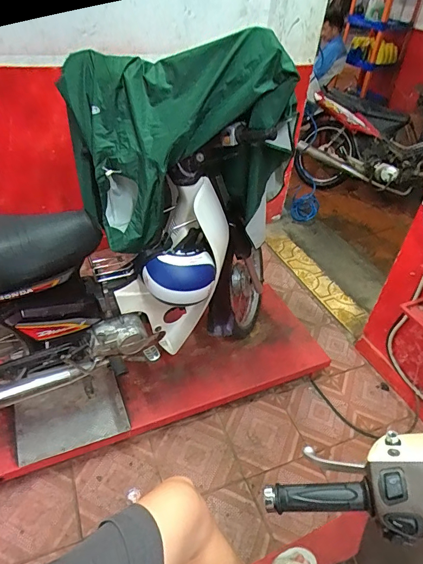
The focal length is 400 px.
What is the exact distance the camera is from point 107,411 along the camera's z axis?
1643 mm

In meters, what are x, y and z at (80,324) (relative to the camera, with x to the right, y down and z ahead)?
(-0.468, 0.150, 1.436)

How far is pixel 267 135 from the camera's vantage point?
3.603 ft

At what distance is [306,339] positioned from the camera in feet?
6.352

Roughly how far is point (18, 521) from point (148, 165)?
1.307m

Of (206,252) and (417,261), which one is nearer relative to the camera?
(206,252)

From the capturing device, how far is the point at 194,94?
124.4cm

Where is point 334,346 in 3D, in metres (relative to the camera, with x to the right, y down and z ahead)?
(0.649, 0.340, 2.125)

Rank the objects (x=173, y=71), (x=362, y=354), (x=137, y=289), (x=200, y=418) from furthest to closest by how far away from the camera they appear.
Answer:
(x=362, y=354), (x=200, y=418), (x=137, y=289), (x=173, y=71)

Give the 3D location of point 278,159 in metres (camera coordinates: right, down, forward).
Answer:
(0.210, -0.384, 1.262)

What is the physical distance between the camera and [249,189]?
1357mm

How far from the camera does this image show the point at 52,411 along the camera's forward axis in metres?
1.609

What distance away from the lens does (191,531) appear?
616 mm

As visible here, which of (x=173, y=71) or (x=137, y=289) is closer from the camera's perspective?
(x=173, y=71)

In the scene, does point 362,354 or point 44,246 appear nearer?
point 44,246

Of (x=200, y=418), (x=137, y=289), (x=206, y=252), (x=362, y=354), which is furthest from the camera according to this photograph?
(x=362, y=354)

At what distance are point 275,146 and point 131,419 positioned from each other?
113.1 centimetres

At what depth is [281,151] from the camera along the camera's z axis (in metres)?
1.199

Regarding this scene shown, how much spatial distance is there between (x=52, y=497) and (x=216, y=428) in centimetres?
66.9

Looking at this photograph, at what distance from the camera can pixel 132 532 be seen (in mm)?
576

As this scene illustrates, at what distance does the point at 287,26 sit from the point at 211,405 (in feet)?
6.633

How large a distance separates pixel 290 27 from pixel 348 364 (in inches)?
72.17

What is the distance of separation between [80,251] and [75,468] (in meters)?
0.849
